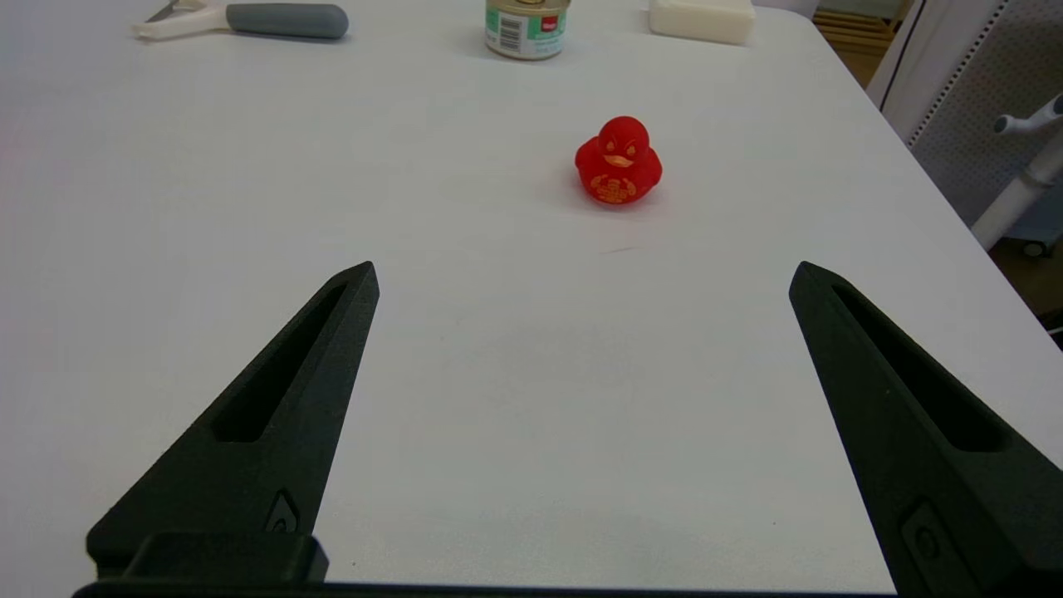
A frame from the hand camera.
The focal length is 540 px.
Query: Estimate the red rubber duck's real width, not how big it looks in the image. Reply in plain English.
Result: Maybe 4.8 centimetres.
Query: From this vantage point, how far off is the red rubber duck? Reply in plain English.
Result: Roughly 33.2 centimetres.
